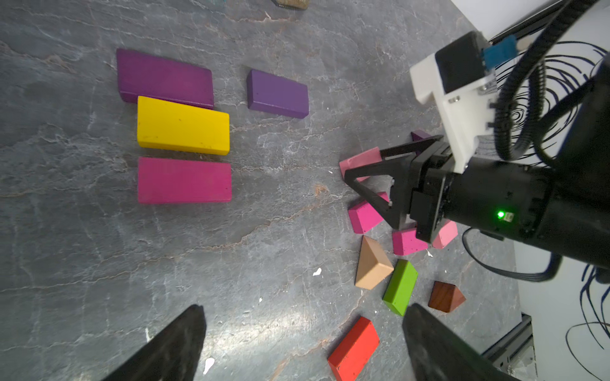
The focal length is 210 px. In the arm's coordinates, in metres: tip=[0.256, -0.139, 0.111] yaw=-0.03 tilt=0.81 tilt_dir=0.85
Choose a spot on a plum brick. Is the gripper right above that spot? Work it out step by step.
Plum brick: pixel (164, 77)
Spot straight below the gripper: (234, 269)
Error right in the picture ≈ -0.058 m
Error up in the picture ≈ 0.134 m
Picture right, in the arm's axes = (cos(yaw), sin(yaw)) = (cos(-0.03), sin(-0.03)) = (1.000, -0.030)
Picture up, in the arm's axes = (-sin(yaw), cos(yaw)) = (0.030, 1.000)
Move = error right × picture right + error up × picture up = -0.058 × (1.000, -0.030) + 0.134 × (0.030, 1.000) = (-0.054, 0.136) m
New position = tip + move = (0.256, -0.139) + (-0.054, 0.136) = (0.202, -0.003) m
Distance to move = √((-0.054)² + 0.136²) = 0.146 m
Lined up (within 0.02 m)? 0.146 ≥ 0.02, so no
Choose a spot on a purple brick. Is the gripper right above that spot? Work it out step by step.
Purple brick: pixel (277, 93)
Spot straight below the gripper: (234, 269)
Error right in the picture ≈ 0.031 m
Error up in the picture ≈ 0.150 m
Picture right, in the arm's axes = (cos(yaw), sin(yaw)) = (cos(-0.03), sin(-0.03)) = (1.000, -0.030)
Picture up, in the arm's axes = (-sin(yaw), cos(yaw)) = (0.030, 1.000)
Move = error right × picture right + error up × picture up = 0.031 × (1.000, -0.030) + 0.150 × (0.030, 1.000) = (0.035, 0.149) m
New position = tip + move = (0.256, -0.139) + (0.035, 0.149) = (0.291, 0.010) m
Distance to move = √(0.035² + 0.149²) = 0.153 m
Lined up (within 0.02 m)? 0.153 ≥ 0.02, so no
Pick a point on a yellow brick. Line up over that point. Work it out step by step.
Yellow brick: pixel (183, 124)
Spot straight below the gripper: (234, 269)
Error right in the picture ≈ -0.045 m
Error up in the picture ≈ 0.105 m
Picture right, in the arm's axes = (cos(yaw), sin(yaw)) = (cos(-0.03), sin(-0.03)) = (1.000, -0.030)
Picture up, in the arm's axes = (-sin(yaw), cos(yaw)) = (0.030, 1.000)
Move = error right × picture right + error up × picture up = -0.045 × (1.000, -0.030) + 0.105 × (0.030, 1.000) = (-0.042, 0.106) m
New position = tip + move = (0.256, -0.139) + (-0.042, 0.106) = (0.214, -0.033) m
Distance to move = √((-0.042)² + 0.106²) = 0.114 m
Lined up to begin with (within 0.02 m)? 0.114 ≥ 0.02, so no
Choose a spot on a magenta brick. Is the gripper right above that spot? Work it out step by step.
Magenta brick: pixel (184, 179)
Spot straight below the gripper: (234, 269)
Error right in the picture ≈ -0.042 m
Error up in the picture ≈ 0.066 m
Picture right, in the arm's axes = (cos(yaw), sin(yaw)) = (cos(-0.03), sin(-0.03)) = (1.000, -0.030)
Picture up, in the arm's axes = (-sin(yaw), cos(yaw)) = (0.030, 1.000)
Move = error right × picture right + error up × picture up = -0.042 × (1.000, -0.030) + 0.066 × (0.030, 1.000) = (-0.040, 0.067) m
New position = tip + move = (0.256, -0.139) + (-0.040, 0.067) = (0.216, -0.072) m
Distance to move = √((-0.040)² + 0.067²) = 0.078 m
Lined up (within 0.02 m)? 0.078 ≥ 0.02, so no
